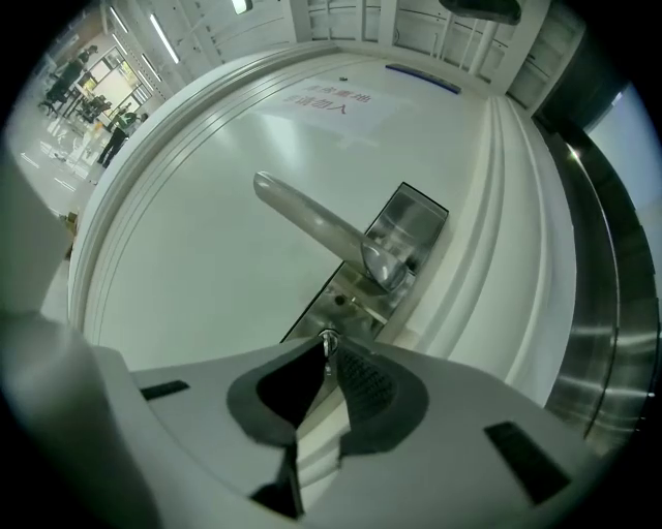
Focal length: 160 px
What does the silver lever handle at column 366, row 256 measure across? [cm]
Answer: 2.3 centimeters
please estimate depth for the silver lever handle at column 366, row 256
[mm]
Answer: 104 millimeters
